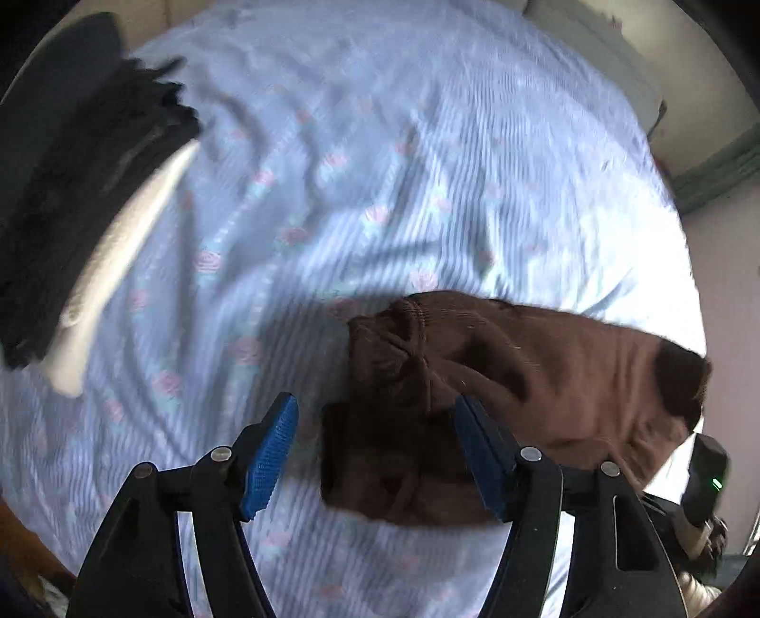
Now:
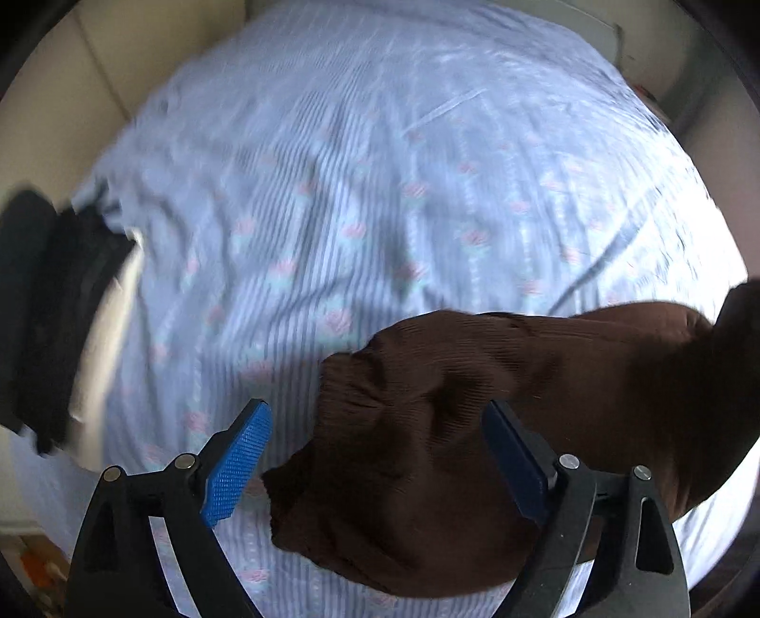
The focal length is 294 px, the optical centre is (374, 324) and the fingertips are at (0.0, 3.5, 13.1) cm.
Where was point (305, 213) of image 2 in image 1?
[401, 171]
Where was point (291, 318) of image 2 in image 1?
[389, 264]
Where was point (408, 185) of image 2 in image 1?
[490, 184]
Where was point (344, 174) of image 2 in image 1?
[439, 151]
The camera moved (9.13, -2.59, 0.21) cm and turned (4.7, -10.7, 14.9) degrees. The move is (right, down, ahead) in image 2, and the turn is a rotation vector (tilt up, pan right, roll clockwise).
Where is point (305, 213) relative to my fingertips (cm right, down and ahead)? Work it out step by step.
Match in image 1: (401, 171)
Lens distortion: large, but it has little effect on this depth
Without the rotation = (401, 171) rotated by (-4.7, 10.7, -14.9) degrees = (418, 189)
Shift in x = 418 - 305 = 113 px
Pixels from centre = 418 - 374 = 44 px
Depth = (focal length * move right - pixels from centre * move ahead) / shift = (294 * 9.13 - 44 * 0.21) / 113 = (2684.22 - 9.24) / 113 = 2674.98 / 113 = 23.7 cm
Right of the camera: about -6.0 cm
Down from the camera: about -9.6 cm
From the fingertips = (right, down, depth) - fingertips = (-6.0, -9.6, 23.7) - (0.0, 3.5, 13.1) = (-6.0, -13.1, 10.6) cm
Between the fingers? no
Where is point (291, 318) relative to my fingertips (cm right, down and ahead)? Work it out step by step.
Match in image 1: (389, 264)
Lens distortion: small
Without the rotation = (389, 264) rotated by (-4.7, 10.7, -14.9) degrees = (431, 279)
Shift in x = 431 - 291 = 140 px
Pixels from centre = 431 - 374 = 57 px
Depth = (focal length * move right - pixels from centre * move ahead) / shift = (294 * 9.13 - 57 * 0.21) / 140 = (2684.22 - 11.97) / 140 = 2672.25 / 140 = 19.1 cm
Right of the camera: about -5.6 cm
Down from the camera: about -0.4 cm
From the fingertips = (right, down, depth) - fingertips = (-5.6, -0.4, 19.1) - (0.0, 3.5, 13.1) = (-5.6, -3.9, 6.0) cm
Between the fingers? no
